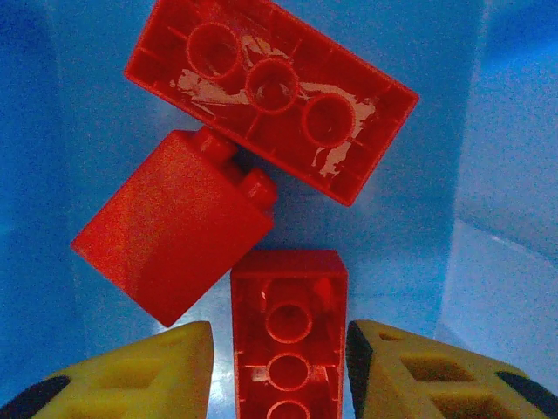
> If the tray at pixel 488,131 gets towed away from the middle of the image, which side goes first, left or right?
Right
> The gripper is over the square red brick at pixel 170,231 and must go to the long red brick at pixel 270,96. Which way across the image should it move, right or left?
Right
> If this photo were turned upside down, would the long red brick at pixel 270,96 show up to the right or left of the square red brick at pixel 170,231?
Left
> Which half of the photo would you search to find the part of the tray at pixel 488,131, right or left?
Right
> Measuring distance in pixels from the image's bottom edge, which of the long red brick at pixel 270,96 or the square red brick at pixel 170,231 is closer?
The square red brick
